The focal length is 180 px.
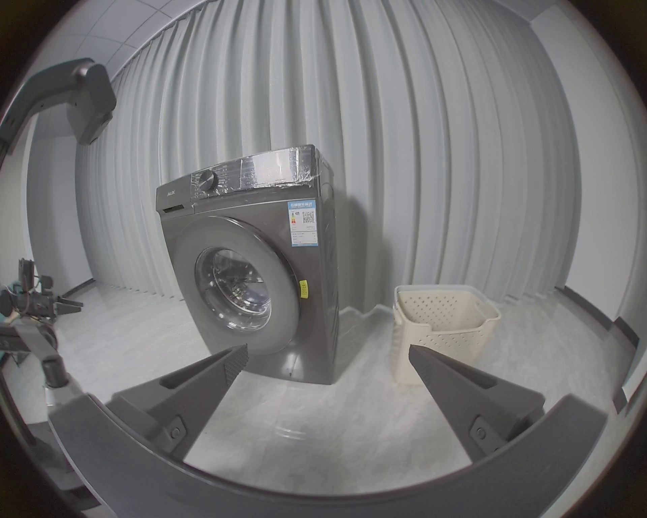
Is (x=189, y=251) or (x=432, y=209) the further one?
(x=432, y=209)

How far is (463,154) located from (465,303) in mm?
769

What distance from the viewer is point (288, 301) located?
0.470m

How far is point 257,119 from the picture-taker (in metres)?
0.781

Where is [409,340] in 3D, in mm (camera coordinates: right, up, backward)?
(283, -268, -506)

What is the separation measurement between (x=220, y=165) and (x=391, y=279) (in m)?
1.001

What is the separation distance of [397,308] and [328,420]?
484 mm

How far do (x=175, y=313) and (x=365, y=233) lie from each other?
1.562m

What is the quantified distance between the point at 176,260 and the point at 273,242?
0.391 m

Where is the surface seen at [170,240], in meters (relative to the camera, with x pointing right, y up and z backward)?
(-0.546, 0.064, -0.502)

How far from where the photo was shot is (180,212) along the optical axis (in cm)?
45.4

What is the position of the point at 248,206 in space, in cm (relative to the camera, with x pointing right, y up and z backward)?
(-18.8, 13.2, -41.2)

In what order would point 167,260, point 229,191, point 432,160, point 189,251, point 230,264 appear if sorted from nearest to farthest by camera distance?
point 229,191
point 189,251
point 230,264
point 432,160
point 167,260

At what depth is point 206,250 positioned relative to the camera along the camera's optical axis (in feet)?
1.584

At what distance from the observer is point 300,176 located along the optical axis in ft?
1.194

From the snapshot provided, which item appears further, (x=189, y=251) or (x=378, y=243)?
(x=378, y=243)

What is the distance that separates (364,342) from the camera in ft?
2.798

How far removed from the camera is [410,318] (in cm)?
73.0

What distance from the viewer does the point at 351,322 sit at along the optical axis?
102.0 cm

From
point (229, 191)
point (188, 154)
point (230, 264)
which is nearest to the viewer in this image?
point (229, 191)

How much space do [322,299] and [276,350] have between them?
10.37 inches

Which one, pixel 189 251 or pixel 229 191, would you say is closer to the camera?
pixel 229 191

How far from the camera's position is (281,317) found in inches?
19.23
